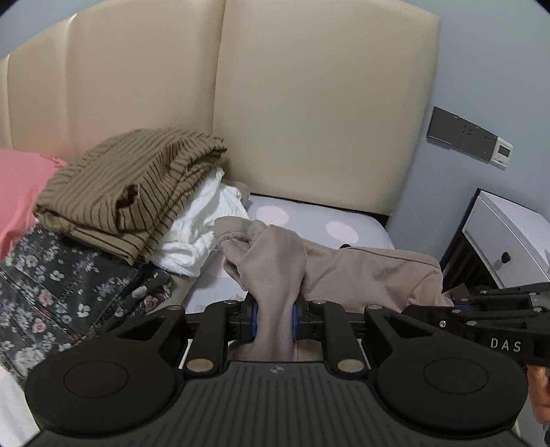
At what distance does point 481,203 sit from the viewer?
22.69 inches

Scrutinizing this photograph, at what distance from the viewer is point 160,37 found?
0.458 metres

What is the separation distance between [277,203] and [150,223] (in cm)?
39.3

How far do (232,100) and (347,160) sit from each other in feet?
1.034

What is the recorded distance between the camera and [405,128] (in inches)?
21.17

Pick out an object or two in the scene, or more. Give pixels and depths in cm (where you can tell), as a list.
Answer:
- beige garment (364, 272)
- cream padded headboard (309, 103): 53.8 cm
- white nightstand (509, 237)
- dark floral fabric (62, 285): 21.5 cm

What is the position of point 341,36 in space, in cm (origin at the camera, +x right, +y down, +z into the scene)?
(14.3, -42.7, 43.8)

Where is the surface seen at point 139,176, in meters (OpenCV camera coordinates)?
(-0.164, -0.062, 0.270)

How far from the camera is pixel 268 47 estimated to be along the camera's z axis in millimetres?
472

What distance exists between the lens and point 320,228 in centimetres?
56.4

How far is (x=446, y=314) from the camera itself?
0.482ft

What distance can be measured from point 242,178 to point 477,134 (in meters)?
0.699

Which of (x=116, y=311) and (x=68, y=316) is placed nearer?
(x=68, y=316)

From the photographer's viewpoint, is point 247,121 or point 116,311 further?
point 247,121

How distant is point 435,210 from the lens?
70.0 centimetres

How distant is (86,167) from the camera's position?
29.2 centimetres

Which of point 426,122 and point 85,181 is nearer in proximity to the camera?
point 85,181

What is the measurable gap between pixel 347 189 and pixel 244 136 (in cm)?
29.2
